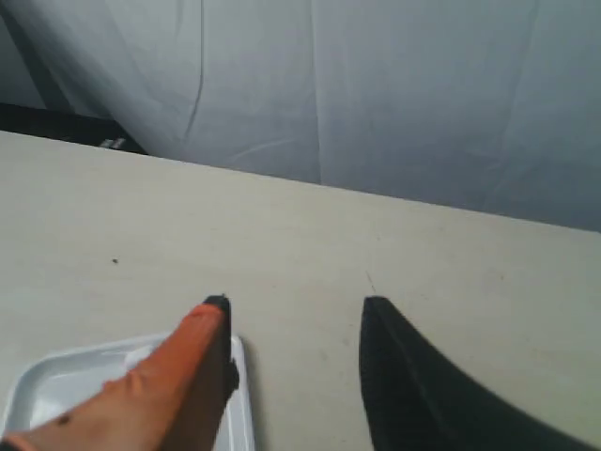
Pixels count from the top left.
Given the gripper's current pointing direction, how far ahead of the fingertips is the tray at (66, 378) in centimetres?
22.6 centimetres
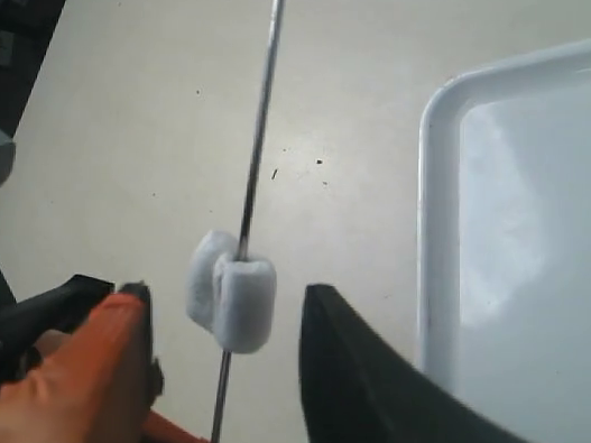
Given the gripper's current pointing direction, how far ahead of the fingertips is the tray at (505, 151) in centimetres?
16.9 centimetres
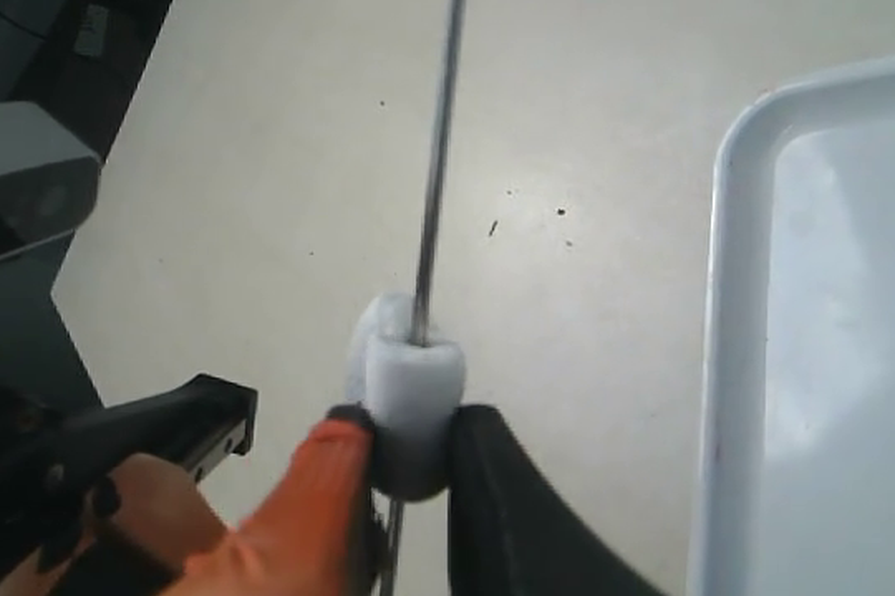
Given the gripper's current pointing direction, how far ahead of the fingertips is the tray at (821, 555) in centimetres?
10.7 centimetres
